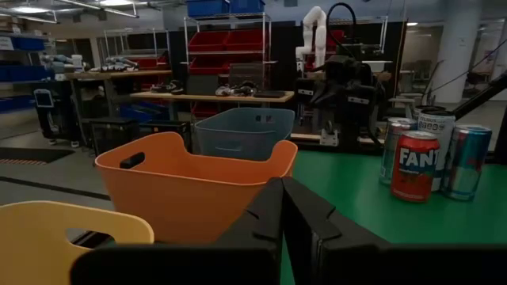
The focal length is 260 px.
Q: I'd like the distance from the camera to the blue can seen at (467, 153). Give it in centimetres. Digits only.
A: 43.9
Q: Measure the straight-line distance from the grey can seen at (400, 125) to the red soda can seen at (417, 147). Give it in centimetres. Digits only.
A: 7.1
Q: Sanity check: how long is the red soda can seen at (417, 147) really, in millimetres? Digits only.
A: 127
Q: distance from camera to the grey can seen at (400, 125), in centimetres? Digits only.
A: 49.7
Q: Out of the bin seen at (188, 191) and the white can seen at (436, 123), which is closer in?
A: bin
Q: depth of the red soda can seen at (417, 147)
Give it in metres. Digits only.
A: 0.439
